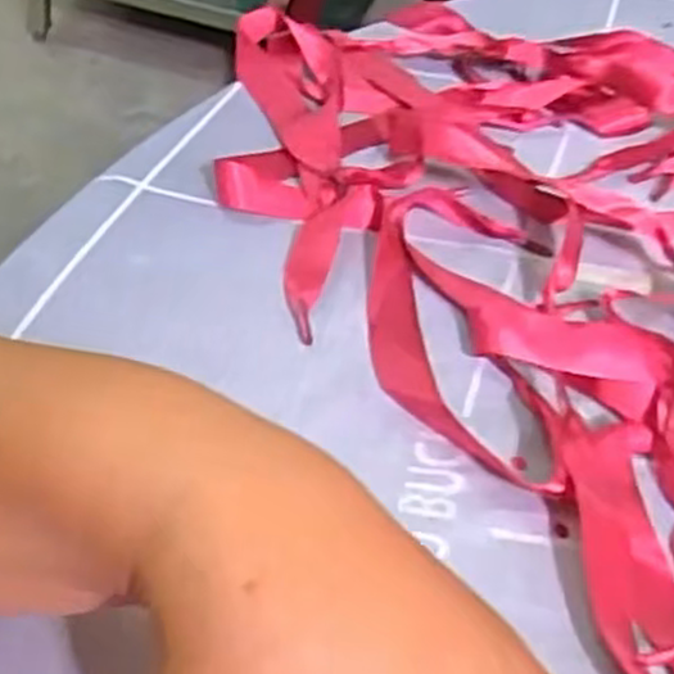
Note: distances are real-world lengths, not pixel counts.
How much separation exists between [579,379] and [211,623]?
24.0 centimetres

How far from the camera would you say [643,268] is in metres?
0.453

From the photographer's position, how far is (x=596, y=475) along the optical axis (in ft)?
1.149

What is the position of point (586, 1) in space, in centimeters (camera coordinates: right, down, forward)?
(16.5, -23.0, 67.6)

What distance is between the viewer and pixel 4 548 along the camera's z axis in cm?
20.7

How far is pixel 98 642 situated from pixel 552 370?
197 mm

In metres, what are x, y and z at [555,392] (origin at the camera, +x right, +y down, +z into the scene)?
(0.081, 0.020, 0.391)

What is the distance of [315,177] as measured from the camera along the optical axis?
44.0cm

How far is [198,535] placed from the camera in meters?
0.179

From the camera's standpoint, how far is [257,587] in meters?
0.174

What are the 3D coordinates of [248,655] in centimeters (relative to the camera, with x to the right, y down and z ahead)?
(-1.7, 5.6, 17.2)

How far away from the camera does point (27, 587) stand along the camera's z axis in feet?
0.721

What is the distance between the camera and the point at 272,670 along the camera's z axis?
171 millimetres

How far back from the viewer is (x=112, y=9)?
2.145m
